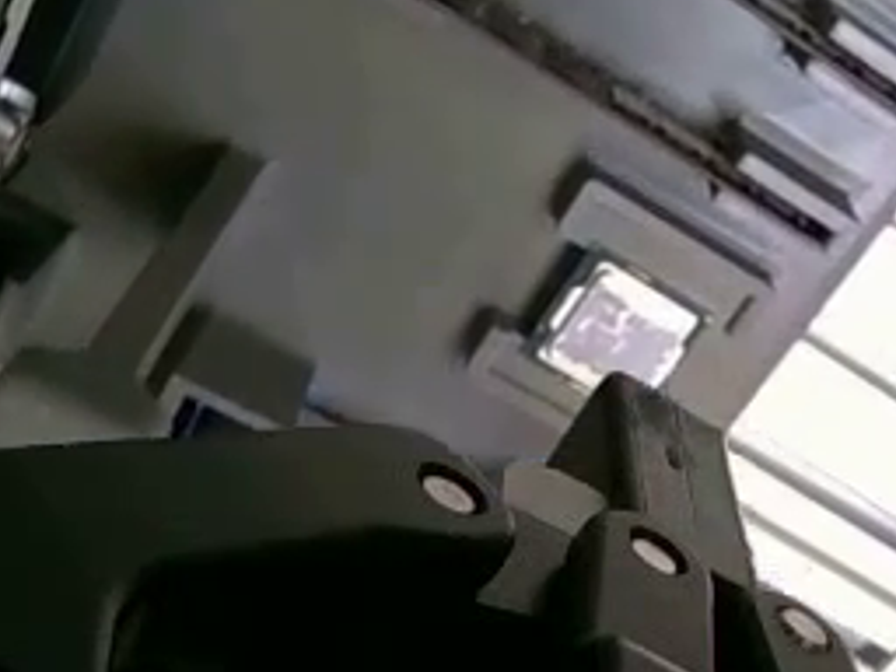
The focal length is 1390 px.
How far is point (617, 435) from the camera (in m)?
0.147
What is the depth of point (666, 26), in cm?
32.7
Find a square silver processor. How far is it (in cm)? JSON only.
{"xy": [614, 320], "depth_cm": 35.7}
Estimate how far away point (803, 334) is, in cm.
37.4
